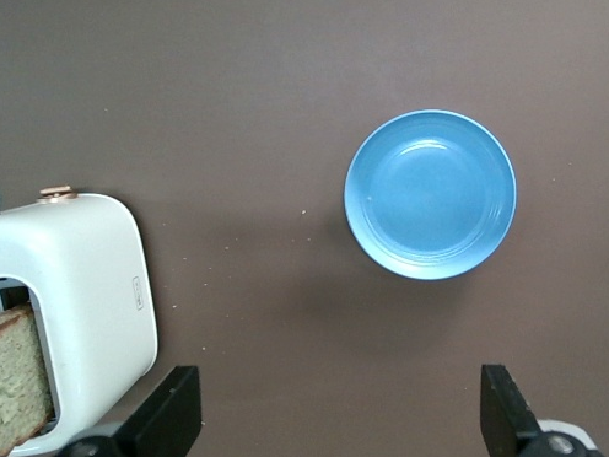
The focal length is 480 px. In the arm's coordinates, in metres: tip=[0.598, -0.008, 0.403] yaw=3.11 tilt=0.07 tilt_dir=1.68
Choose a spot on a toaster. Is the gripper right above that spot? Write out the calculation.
Toaster: at (64, 253)
Where the gripper would land: (360, 193)
Gap right in the picture: about -0.266 m
Gap up in the picture: about -0.028 m
Picture right, in the arm's axes = (cos(yaw), sin(yaw)) = (cos(3.11), sin(3.11)) = (-1.000, 0.032)
Picture up, in the arm's axes = (-sin(yaw), cos(yaw)) = (-0.032, -1.000)
Move = gap right * picture right + gap up * picture up = -0.266 * (-1.000, 0.032) + (-0.028) * (-0.032, -1.000) = (0.267, 0.019) m
New position = tip + move = (0.598, -0.008) + (0.267, 0.019) = (0.865, 0.011) m
Length of the move = sqrt(0.267^2 + 0.019^2) = 0.268 m
Lined up (within 0.02 m)? 0.268 >= 0.02, so no
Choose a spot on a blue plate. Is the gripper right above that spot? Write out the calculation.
Blue plate: at (430, 192)
Where the gripper would land: (360, 193)
Gap right in the picture: about 0.083 m
Gap up in the picture: about -0.002 m
Picture right, in the arm's axes = (cos(yaw), sin(yaw)) = (cos(3.11), sin(3.11)) = (-1.000, 0.032)
Picture up, in the arm's axes = (-sin(yaw), cos(yaw)) = (-0.032, -1.000)
Move = gap right * picture right + gap up * picture up = 0.083 * (-1.000, 0.032) + (-0.002) * (-0.032, -1.000) = (-0.083, 0.005) m
New position = tip + move = (0.598, -0.008) + (-0.083, 0.005) = (0.515, -0.003) m
Length of the move = sqrt((-0.083)^2 + 0.005^2) = 0.083 m
Lined up (within 0.02 m)? 0.083 >= 0.02, so no
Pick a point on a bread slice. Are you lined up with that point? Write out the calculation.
Bread slice: at (12, 385)
Where the gripper would land: (360, 193)
Gap right in the picture: about -0.293 m
Gap up in the picture: about -0.129 m
Picture right, in the arm's axes = (cos(yaw), sin(yaw)) = (cos(3.11), sin(3.11)) = (-1.000, 0.032)
Picture up, in the arm's axes = (-sin(yaw), cos(yaw)) = (-0.032, -1.000)
Move = gap right * picture right + gap up * picture up = -0.293 * (-1.000, 0.032) + (-0.129) * (-0.032, -1.000) = (0.297, 0.120) m
New position = tip + move = (0.598, -0.008) + (0.297, 0.120) = (0.895, 0.112) m
Length of the move = sqrt(0.297^2 + 0.120^2) = 0.320 m
Lined up (within 0.02 m)? 0.320 >= 0.02, so no
